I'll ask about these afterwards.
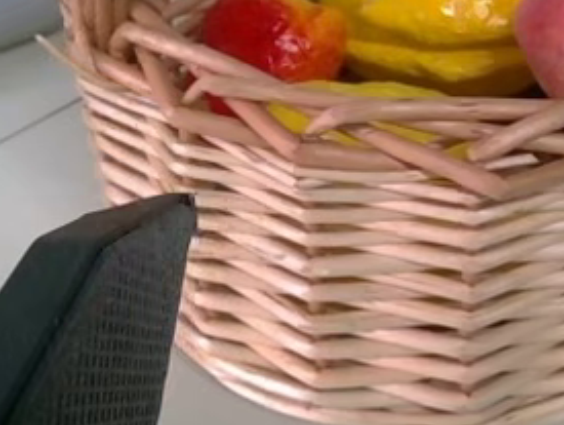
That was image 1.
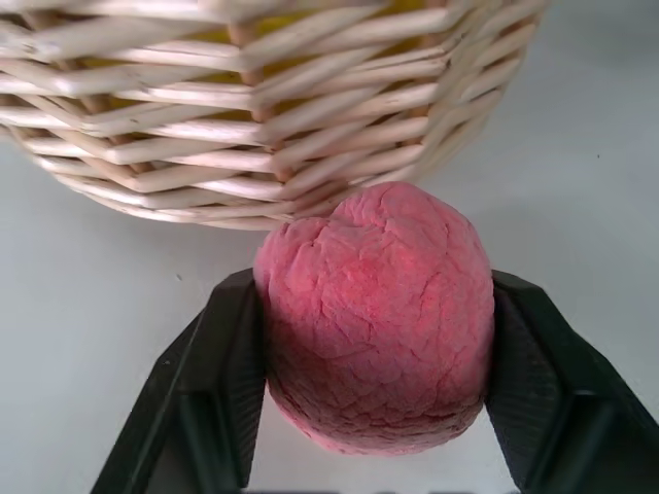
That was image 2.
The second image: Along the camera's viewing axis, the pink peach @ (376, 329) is 2.7 inches out.
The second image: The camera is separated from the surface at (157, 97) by 3.1 inches.
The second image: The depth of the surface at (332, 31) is 2.8 inches.
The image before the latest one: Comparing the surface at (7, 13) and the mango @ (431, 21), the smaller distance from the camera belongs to the mango @ (431, 21).
